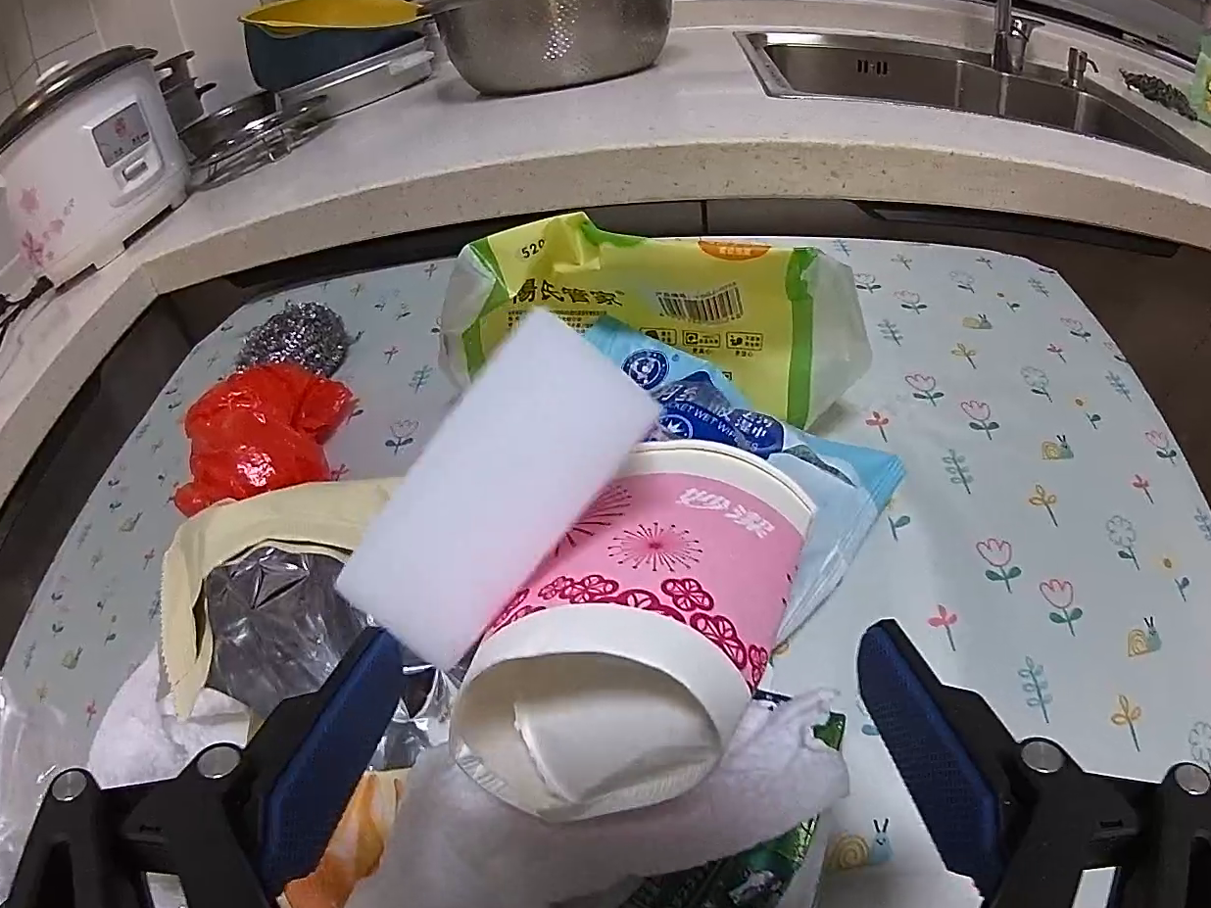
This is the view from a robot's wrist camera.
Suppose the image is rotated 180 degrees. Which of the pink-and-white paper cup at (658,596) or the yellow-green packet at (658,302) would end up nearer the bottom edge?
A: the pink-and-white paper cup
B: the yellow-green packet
B
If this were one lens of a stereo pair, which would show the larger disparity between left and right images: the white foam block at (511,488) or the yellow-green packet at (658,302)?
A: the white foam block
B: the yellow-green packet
A
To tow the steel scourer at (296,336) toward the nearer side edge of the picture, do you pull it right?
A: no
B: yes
A
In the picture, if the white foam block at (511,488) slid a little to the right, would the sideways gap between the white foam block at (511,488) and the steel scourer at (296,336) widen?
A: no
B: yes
B
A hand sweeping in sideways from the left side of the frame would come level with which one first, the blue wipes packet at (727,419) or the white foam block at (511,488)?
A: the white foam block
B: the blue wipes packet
A
